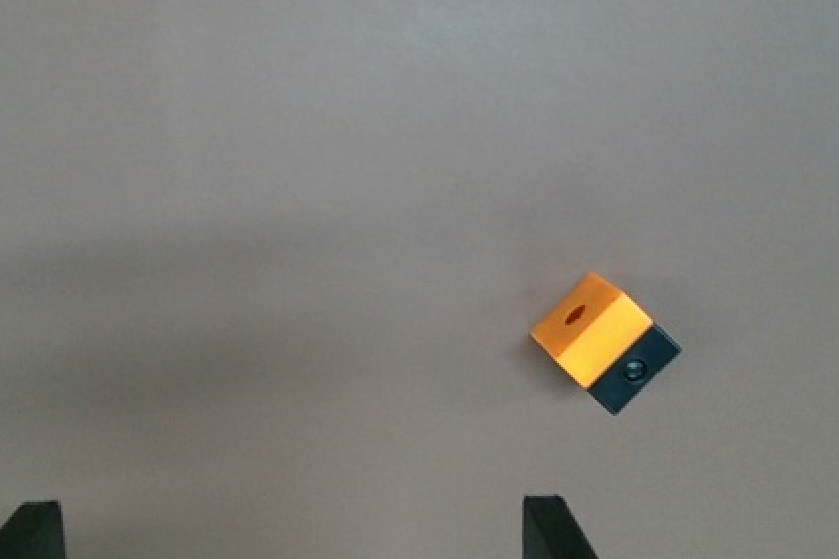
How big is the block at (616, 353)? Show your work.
Physical size ≈ 9.0 cm
Edge pixels: (563, 300), (647, 384)
Apparent size = √((647 − 563)² + (384 − 300)²) = 119 px
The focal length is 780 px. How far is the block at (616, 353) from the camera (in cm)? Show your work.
Distance = focal length × physical size ÷ apparent size = 780 × 9.0 ÷ 119 = 59.0 cm
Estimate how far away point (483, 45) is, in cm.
60.6
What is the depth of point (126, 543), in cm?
66.2
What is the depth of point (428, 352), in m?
0.64
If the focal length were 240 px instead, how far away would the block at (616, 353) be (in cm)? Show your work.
Distance = focal length × physical size ÷ apparent size = 240 × 9.0 ÷ 119 = 18.2 cm
